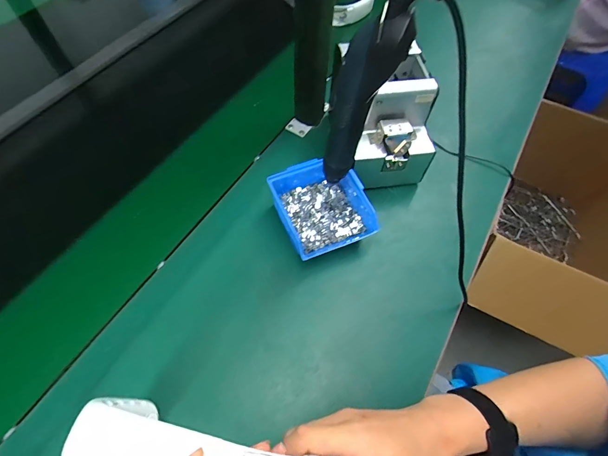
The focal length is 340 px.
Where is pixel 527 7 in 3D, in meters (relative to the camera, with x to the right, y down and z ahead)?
(0.566, -0.557, 0.865)

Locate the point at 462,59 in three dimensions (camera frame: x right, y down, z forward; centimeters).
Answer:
(11.3, -12.0, 24.3)

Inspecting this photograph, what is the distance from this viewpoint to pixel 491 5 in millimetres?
1009

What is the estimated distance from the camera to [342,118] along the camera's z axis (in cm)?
31.2

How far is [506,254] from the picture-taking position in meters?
1.00

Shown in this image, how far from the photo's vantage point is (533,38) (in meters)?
0.83

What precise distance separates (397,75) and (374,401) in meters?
0.49

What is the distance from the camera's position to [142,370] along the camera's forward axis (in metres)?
0.43

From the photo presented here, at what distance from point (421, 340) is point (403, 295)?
6.6 centimetres

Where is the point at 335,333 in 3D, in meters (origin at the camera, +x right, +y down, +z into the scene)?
(0.044, 0.147, 0.477)

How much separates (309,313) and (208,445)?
27.4 centimetres

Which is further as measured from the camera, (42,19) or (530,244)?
(530,244)

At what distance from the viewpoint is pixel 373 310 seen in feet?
1.59

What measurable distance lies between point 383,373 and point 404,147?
0.32 metres

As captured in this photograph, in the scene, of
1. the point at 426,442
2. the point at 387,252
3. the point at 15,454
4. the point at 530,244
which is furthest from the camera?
the point at 530,244

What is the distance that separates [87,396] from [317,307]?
29.8 cm

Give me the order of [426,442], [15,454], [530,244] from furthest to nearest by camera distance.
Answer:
[530,244]
[15,454]
[426,442]

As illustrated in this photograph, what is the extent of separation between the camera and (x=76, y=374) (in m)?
0.40

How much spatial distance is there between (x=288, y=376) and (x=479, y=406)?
22.2 centimetres

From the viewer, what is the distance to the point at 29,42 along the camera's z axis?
101.7 cm

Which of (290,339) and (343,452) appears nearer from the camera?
(343,452)

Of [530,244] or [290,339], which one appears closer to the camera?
[290,339]

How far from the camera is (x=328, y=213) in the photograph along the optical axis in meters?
0.53
